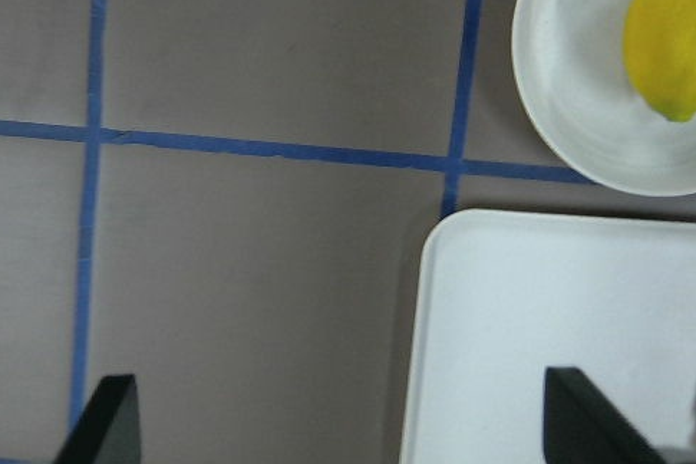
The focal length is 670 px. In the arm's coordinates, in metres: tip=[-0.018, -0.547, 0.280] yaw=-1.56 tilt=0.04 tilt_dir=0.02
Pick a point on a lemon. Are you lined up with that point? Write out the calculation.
Lemon: at (683, 19)
Going straight down, the gripper lands at: (306, 201)
Gap right in the picture ≈ 0.211 m
Gap up in the picture ≈ 0.108 m
Picture right, in the arm's axes = (cos(yaw), sin(yaw)) = (cos(-1.56), sin(-1.56)) = (0.011, -1.000)
Picture up, in the arm's axes = (-sin(yaw), cos(yaw)) = (1.000, 0.011)
Move = gap right × picture right + gap up × picture up = 0.211 × (0.011, -1.000) + 0.108 × (1.000, 0.011) = (0.110, -0.210) m
Target = tip + move = (-0.018, -0.547) + (0.110, -0.210) = (0.092, -0.757) m
Length of the move = √(0.110² + (-0.210)²) = 0.237 m
Lined up (within 0.02 m)? 0.237 ≥ 0.02, so no
